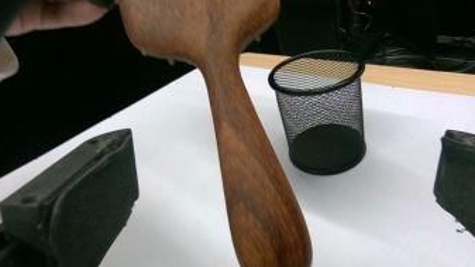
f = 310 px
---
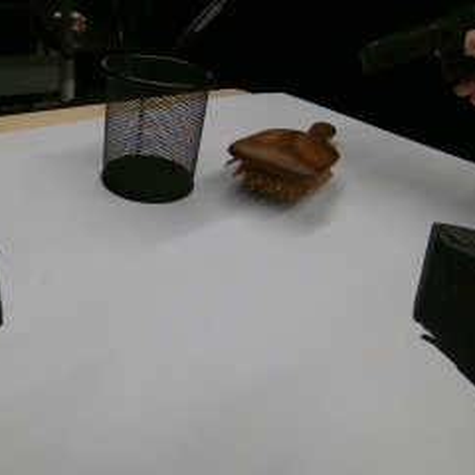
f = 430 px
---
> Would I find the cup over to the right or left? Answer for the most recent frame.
left
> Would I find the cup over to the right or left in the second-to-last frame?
right
